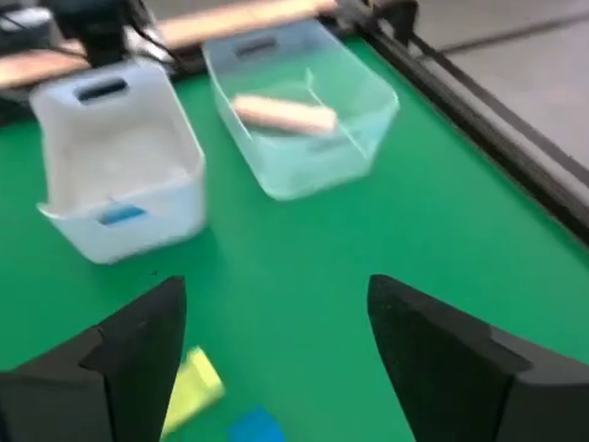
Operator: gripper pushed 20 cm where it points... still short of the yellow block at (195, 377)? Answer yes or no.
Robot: no
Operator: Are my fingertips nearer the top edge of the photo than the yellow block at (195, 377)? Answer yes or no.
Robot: yes
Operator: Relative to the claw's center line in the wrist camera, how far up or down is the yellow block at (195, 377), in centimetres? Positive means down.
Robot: 14.3
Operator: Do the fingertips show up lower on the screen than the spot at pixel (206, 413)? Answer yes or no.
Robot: no
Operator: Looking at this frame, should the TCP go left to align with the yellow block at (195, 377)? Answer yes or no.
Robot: yes
